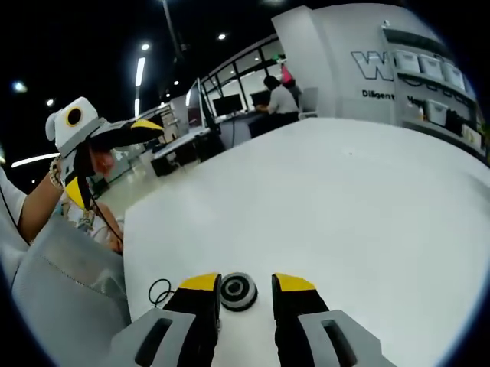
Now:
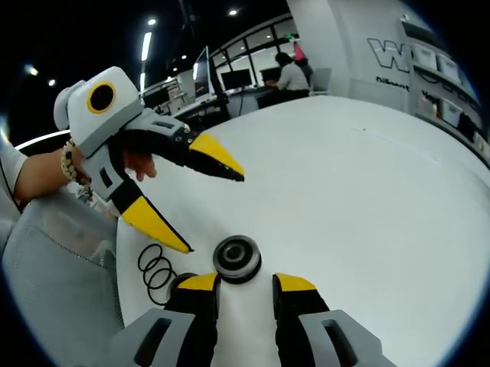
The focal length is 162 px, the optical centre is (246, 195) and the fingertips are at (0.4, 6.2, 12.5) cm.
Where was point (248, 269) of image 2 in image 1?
[246, 299]
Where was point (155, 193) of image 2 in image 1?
[156, 226]
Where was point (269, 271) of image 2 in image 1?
[265, 298]
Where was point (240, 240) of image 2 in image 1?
[238, 277]
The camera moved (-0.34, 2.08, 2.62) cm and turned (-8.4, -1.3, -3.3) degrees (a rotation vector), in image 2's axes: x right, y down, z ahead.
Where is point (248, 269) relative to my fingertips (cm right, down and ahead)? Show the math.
Same point in image 1: (246, 299)
Lens distortion: too large to triangulate
Depth by eye ≈ 11.9 cm
Right of the camera ≈ 0.1 cm
Down from the camera ≈ 5.8 cm
From the fingertips = (right, down, depth) − fingertips = (0.1, 5.8, 11.9) − (0.4, 6.2, 12.5) = (-0.3, -0.4, -0.6) cm
If I closed now, would that point be between the fingertips? yes
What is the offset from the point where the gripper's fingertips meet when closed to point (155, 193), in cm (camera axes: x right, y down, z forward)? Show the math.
Same point in image 1: (156, 226)
Lens distortion: too large to triangulate
Depth by eye ≈ 29.0 cm
Right of the camera ≈ -18.5 cm
Down from the camera ≈ -0.3 cm
From the fingertips = (right, down, depth) − fingertips = (-18.5, -0.3, 29.0) − (0.4, 6.2, 12.5) = (-18.9, -6.5, 16.5) cm
If I closed now, would that point be between the fingertips? no
